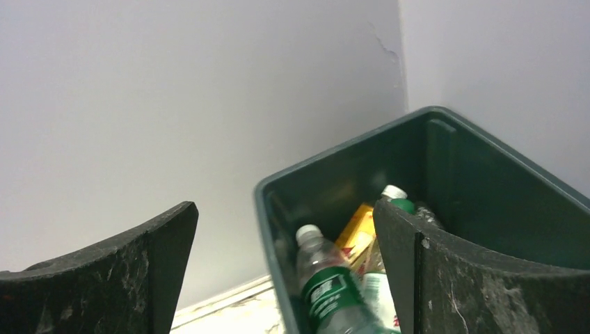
Operator: Suppose scene points in front of the lens get negative z values. Which object's z is the minimum of the two, the bottle at pixel x=341, y=314 or the wide white cap at pixel x=394, y=193?
Robot: the wide white cap
Operator: Would a depth camera at this viewpoint give the bottle at pixel x=341, y=314 a lesser depth reading than the wide white cap at pixel x=394, y=193?
Robot: yes
Operator: If the robot collected items in top-down order as shown in the photo, which of the bottle at pixel x=341, y=314 or the wide white cap at pixel x=394, y=193 would be collected later?
Robot: the bottle
